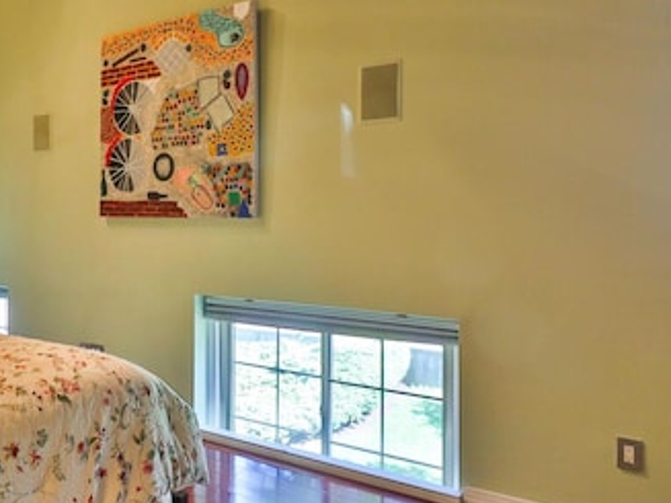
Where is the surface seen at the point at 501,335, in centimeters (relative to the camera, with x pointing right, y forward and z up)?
(62, 252, -32)

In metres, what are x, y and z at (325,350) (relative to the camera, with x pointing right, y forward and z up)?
(-0.07, 2.91, -0.47)

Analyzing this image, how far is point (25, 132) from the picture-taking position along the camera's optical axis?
334 cm

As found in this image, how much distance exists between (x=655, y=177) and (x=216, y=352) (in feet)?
6.65

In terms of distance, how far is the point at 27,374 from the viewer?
163cm

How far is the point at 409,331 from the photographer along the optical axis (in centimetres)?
274

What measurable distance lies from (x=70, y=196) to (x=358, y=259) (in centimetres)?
174

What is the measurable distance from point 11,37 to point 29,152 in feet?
2.48

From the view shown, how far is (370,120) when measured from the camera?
8.52 feet

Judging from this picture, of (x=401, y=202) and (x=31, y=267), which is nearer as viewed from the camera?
(x=401, y=202)

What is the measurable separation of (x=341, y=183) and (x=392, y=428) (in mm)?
1130

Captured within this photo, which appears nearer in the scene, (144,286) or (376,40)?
(376,40)

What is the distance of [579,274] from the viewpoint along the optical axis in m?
2.41

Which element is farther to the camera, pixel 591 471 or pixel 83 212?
pixel 83 212

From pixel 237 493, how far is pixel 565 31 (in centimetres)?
221

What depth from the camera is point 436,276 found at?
8.41ft

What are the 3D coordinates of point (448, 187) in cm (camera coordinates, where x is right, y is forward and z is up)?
(43, 251, 26)

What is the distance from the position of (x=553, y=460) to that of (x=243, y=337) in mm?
1438

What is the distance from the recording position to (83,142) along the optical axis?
316cm

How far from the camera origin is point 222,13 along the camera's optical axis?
8.97ft

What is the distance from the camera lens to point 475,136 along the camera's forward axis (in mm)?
2469
